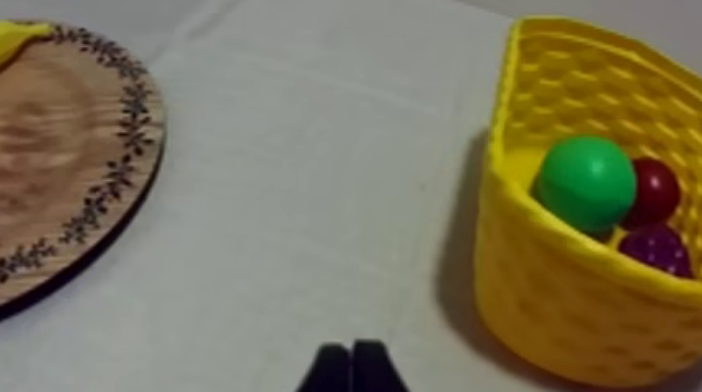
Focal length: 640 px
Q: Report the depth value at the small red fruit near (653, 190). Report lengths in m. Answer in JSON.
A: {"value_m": 0.383}
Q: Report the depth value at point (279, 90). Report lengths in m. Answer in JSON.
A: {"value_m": 0.458}
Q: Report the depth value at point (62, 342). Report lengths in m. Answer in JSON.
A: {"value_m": 0.285}
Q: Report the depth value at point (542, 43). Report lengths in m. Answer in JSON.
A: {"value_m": 0.384}
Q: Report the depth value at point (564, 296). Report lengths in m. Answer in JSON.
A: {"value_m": 0.262}
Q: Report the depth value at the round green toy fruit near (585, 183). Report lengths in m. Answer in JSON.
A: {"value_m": 0.360}
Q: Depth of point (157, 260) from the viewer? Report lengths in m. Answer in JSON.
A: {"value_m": 0.331}
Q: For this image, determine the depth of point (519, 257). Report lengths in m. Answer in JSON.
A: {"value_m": 0.266}
